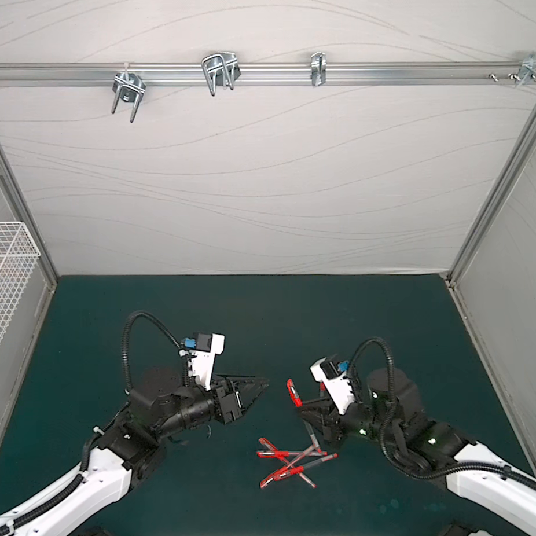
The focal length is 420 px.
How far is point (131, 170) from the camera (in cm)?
100.6
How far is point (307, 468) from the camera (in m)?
0.878
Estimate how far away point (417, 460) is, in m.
0.591
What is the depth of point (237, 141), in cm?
94.4
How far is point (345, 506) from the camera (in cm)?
83.7
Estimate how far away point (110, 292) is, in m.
1.217
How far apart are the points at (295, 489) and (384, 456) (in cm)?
29.8
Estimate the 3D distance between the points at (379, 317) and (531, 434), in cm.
43.8
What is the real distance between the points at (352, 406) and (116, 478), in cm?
39.1
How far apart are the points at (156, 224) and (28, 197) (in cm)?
31.9
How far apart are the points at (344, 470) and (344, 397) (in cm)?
25.7
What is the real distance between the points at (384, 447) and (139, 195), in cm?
80.7
